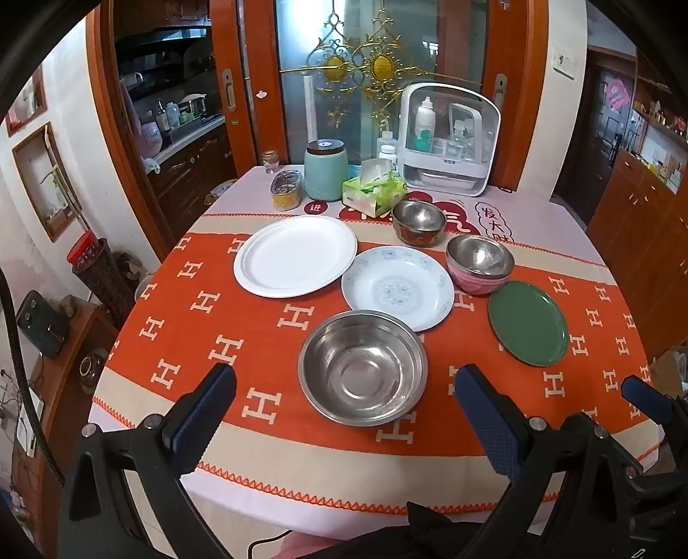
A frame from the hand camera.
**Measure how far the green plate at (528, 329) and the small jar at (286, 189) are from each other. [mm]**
584

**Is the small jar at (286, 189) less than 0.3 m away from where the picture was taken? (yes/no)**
no

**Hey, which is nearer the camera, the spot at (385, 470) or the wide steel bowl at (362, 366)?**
spot at (385, 470)

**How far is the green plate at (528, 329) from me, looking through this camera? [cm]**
36.5

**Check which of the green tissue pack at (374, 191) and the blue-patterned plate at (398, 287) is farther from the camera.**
green tissue pack

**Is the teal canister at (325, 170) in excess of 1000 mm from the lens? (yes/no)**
no

